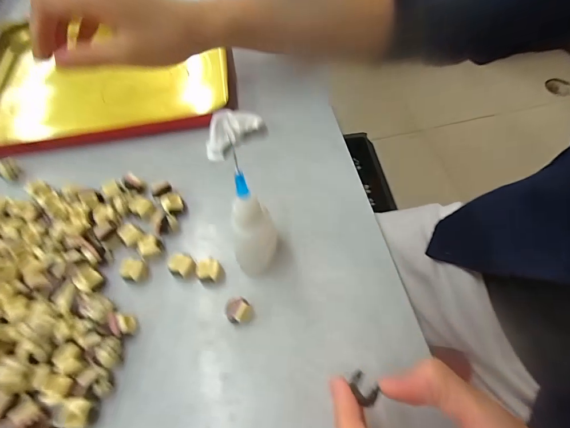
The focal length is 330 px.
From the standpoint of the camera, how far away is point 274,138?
11.62 inches

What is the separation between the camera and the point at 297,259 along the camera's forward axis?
9.13 inches

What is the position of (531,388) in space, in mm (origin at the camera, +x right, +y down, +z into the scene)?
(231, 163, 307)

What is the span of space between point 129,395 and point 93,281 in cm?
7.6

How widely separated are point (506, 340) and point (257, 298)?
0.269 m

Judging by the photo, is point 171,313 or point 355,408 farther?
point 171,313

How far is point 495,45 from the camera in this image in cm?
32.5

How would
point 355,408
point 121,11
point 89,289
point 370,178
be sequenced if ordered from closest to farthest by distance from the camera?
1. point 355,408
2. point 89,289
3. point 121,11
4. point 370,178

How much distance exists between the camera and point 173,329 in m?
0.214

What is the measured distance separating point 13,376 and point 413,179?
129.2 cm

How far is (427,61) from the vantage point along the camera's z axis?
34.2cm

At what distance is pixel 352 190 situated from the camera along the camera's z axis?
0.265 meters

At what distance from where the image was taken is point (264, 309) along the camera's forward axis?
215mm

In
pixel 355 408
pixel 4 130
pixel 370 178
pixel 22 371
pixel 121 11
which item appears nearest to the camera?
pixel 355 408

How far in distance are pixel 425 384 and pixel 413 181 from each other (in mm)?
1220

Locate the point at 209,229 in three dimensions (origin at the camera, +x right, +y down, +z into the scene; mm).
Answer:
(-57, 12, 251)

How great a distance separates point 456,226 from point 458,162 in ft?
3.136

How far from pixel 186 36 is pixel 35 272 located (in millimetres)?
208

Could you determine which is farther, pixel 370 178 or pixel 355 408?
pixel 370 178

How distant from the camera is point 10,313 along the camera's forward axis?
208mm

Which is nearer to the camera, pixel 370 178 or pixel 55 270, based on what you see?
pixel 55 270

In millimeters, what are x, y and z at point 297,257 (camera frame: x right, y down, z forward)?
(9, 31, 233)

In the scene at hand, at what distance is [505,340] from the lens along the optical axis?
1.067 ft
